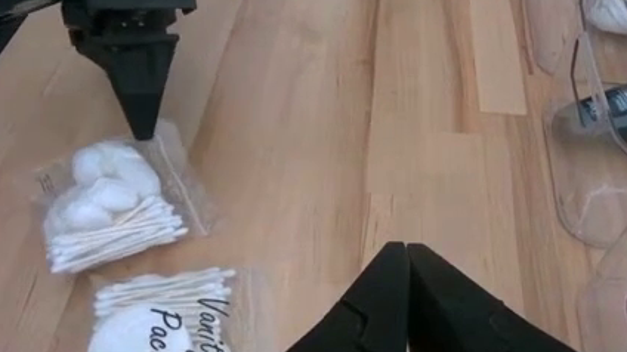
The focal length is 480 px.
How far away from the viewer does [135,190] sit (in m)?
0.336

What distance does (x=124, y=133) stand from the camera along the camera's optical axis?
0.398 m

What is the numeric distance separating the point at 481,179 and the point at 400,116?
8.7 cm

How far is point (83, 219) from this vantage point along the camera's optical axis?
325 millimetres

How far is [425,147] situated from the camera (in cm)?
37.8

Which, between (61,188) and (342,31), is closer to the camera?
(61,188)

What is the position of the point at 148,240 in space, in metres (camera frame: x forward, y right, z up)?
(0.329, -0.107, -0.043)

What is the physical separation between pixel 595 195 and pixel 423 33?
0.715ft

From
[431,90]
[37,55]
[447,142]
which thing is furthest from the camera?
[37,55]

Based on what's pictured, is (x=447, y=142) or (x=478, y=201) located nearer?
(x=478, y=201)

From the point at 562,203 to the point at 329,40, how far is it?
0.253m

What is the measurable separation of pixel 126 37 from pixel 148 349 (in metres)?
0.191

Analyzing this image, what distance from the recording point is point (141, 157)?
0.360 m

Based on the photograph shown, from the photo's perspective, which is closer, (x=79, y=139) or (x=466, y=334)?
(x=466, y=334)

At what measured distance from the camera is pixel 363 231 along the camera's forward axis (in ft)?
1.113

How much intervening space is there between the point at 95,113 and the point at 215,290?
0.653ft

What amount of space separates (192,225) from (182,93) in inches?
5.11

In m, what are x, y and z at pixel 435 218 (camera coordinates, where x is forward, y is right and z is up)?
(0.343, 0.090, -0.031)

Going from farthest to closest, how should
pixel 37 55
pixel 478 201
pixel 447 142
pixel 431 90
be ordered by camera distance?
pixel 37 55 > pixel 431 90 > pixel 447 142 > pixel 478 201

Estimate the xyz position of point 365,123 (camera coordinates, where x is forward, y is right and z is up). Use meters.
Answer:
(0.394, 0.045, 0.043)

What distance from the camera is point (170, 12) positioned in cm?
31.6

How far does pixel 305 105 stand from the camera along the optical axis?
1.336 feet

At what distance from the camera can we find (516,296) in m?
0.306
